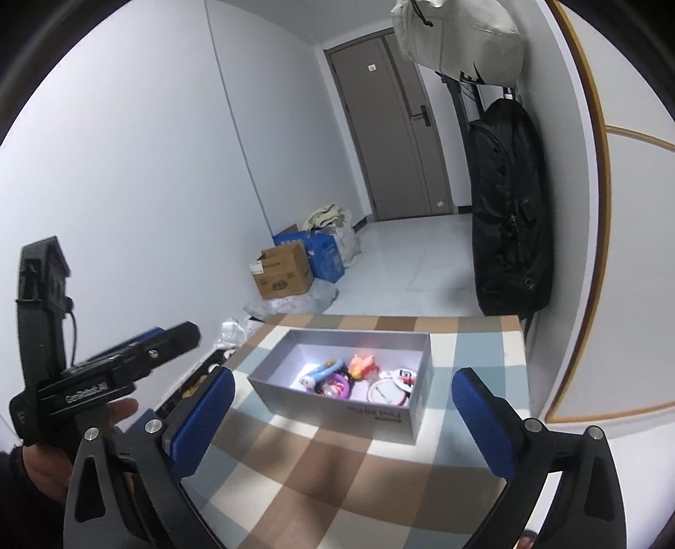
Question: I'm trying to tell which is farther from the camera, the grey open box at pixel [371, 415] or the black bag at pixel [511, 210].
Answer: black bag

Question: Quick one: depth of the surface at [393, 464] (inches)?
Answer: 7.6

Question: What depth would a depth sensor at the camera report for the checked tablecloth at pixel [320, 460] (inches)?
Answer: 8.5

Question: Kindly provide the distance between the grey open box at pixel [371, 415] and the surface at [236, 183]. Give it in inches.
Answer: 54.3

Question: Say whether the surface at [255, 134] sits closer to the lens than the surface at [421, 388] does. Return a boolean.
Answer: false

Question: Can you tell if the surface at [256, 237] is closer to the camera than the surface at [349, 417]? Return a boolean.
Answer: false

